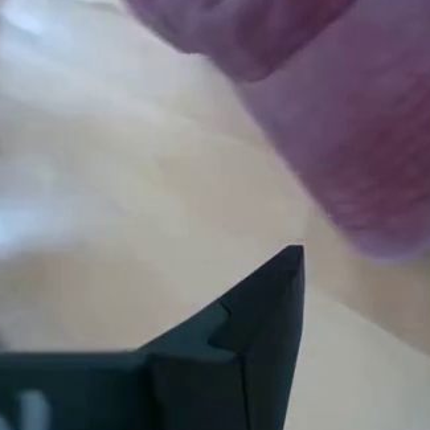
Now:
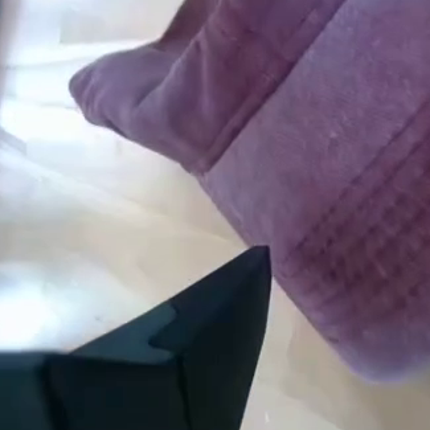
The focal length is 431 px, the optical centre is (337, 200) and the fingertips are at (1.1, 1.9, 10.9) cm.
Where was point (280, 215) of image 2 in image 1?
[327, 121]
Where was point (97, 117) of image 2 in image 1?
[155, 15]
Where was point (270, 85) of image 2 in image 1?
[335, 10]
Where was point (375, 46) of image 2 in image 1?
out of view
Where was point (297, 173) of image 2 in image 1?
[348, 87]
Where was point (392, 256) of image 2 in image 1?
[422, 159]
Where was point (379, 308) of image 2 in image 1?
[404, 200]
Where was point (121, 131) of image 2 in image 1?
[178, 29]
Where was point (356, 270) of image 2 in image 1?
[389, 170]
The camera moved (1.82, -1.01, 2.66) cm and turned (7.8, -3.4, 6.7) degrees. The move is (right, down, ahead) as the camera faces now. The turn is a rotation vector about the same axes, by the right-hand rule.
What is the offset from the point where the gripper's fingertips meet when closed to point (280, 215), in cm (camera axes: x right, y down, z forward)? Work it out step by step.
Match in image 1: (327, 121)
Lens distortion: small
With the camera's turn undone = (327, 121) rotated by (-7.8, 3.4, -6.7) degrees = (347, 181)
Disparity in x = 347 − 280 = 67 px
Pixels from centre = 347 − 337 = 10 px
Depth = (focal length × move right − pixels from centre × move ahead) ÷ disparity = (431 × 1.82 − 10 × 2.66) ÷ 67 = (784.42 − 26.6) ÷ 67 = 757.82 ÷ 67 = 11.3 cm
Right of the camera = (x − centre x) × depth ÷ focal length = (280 − 337) × 11.3 ÷ 431 = -1.5 cm
Down from the camera = (y − centre y) × depth ÷ focal length = (215 − 200) × 11.3 ÷ 431 = 0.4 cm
From the fingertips = (right, down, depth) − fingertips = (-1.5, 0.4, 11.3) − (1.1, 1.9, 10.9) = (-2.6, -1.5, 0.4) cm
Would the fingertips close on that exact spot? maybe
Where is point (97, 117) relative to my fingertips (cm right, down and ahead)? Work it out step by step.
Match in image 1: (155, 15)
Lens distortion: small
With the camera's turn undone = (155, 15) rotated by (-7.8, 3.4, -6.7) degrees = (176, 103)
Disparity in x = 176 − 97 = 79 px
Pixels from centre = 176 − 337 = -161 px
Depth = (focal length × move right − pixels from centre × move ahead) ÷ disparity = (431 × 1.82 − (-161) × 2.66) ÷ 79 = (784.42 − (-428.26)) ÷ 79 = 1212.68 ÷ 79 = 15.4 cm
Right of the camera = (x − centre x) × depth ÷ focal length = (97 − 337) × 15.4 ÷ 431 = -8.6 cm
Down from the camera = (y − centre y) × depth ÷ focal length = (117 − 200) × 15.4 ÷ 431 = -3.0 cm
From the fingertips = (right, down, depth) − fingertips = (-8.6, -3.0, 15.4) − (1.1, 1.9, 10.9) = (-9.7, -4.9, 4.5) cm
Would the fingertips close on that exact spot? no
